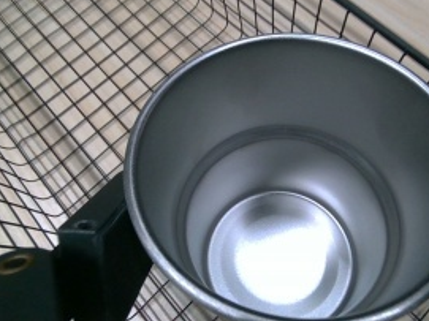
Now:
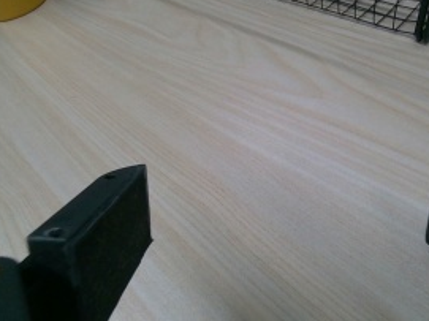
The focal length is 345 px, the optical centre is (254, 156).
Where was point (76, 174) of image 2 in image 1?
out of view
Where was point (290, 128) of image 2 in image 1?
out of view
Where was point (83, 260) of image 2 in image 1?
on the gripper
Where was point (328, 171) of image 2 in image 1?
out of view
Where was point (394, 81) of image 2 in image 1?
out of view
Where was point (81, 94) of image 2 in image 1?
out of view
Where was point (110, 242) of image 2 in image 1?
on the gripper
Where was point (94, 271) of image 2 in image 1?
on the gripper
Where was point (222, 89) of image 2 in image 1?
out of view
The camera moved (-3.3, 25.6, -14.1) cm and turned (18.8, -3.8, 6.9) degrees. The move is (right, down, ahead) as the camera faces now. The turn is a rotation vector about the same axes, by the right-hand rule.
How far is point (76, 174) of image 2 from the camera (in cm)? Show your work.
In image 1: out of view, so can't triangulate
Depth by eye ≈ 18.1 cm
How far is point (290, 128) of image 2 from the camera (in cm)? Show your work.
In image 1: out of view, so can't triangulate
Depth by eye ≈ 17.7 cm
